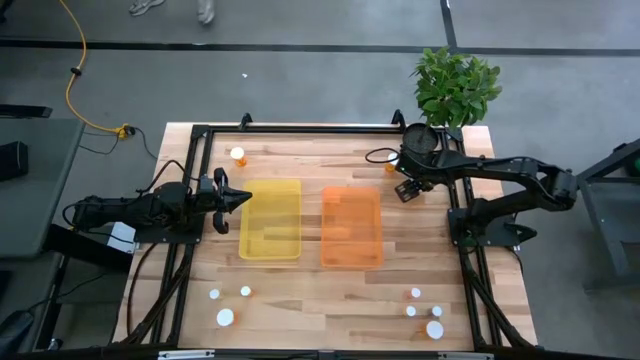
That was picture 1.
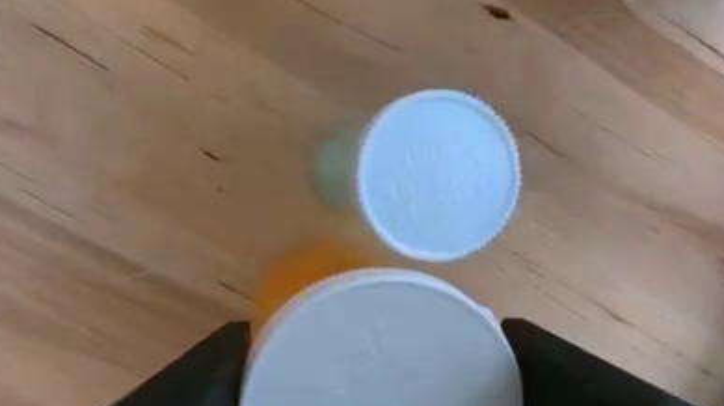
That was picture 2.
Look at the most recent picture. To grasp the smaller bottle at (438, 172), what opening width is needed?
2.7 cm

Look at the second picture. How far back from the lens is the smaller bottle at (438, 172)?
9.3 cm

